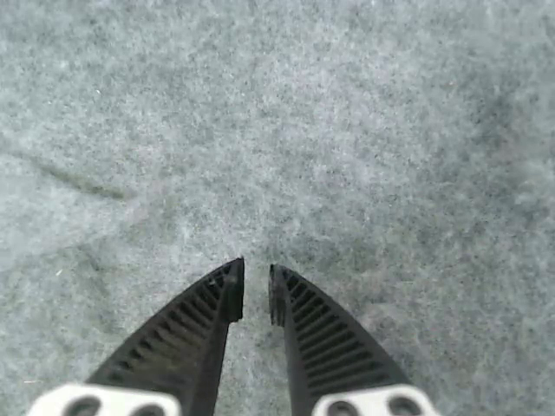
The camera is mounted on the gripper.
The surface at (230,210) appears at a camera distance of 0.151 m.
The surface at (433,346) has a depth from the camera of 0.144 m.
The distance of the surface at (216,108) from the surface at (124,55) is about 0.044 m.
In camera coordinates, the surface at (124,55) has a depth of 0.159 m.
The surface at (216,108) appears at a camera distance of 0.156 m.
The camera sees the surface at (42,305) at a depth of 0.145 m.
In this image, the depth of the surface at (371,224) is roughly 0.150 m.
The surface at (440,204) is at a depth of 0.151 m.
